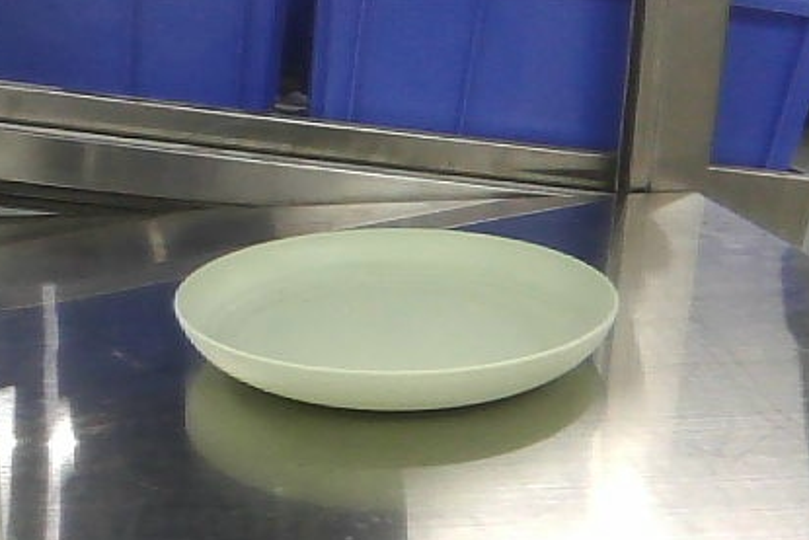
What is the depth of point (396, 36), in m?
0.832
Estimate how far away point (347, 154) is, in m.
0.826
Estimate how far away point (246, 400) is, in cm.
45.3
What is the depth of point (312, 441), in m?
0.424
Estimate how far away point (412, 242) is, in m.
0.591
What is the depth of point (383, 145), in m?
0.829
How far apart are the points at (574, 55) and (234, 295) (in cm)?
46.5
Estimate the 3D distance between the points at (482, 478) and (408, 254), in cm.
21.4
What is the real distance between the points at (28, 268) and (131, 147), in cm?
13.4
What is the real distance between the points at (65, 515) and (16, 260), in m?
0.493
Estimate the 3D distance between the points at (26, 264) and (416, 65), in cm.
37.4
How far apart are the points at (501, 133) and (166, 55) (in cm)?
32.1
